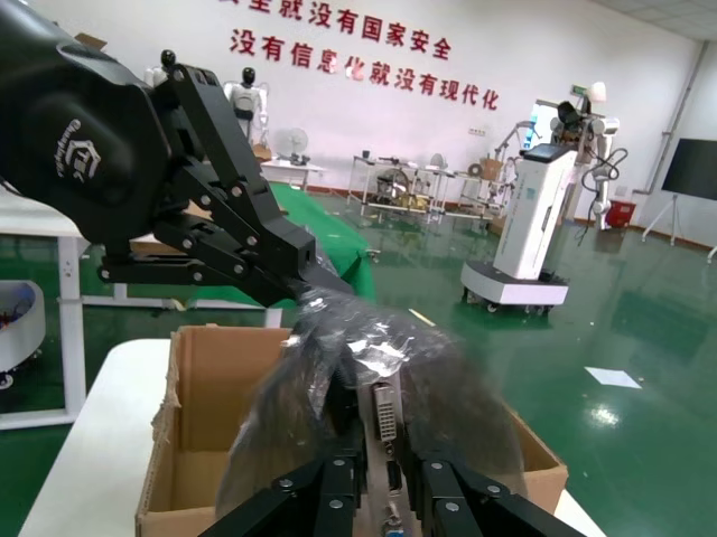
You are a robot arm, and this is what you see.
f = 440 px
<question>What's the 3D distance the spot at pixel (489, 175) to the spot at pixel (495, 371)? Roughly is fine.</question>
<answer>about 437 cm</answer>
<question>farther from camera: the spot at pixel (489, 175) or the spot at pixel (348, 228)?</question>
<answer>the spot at pixel (489, 175)</answer>
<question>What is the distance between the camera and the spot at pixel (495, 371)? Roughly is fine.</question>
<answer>about 229 cm</answer>
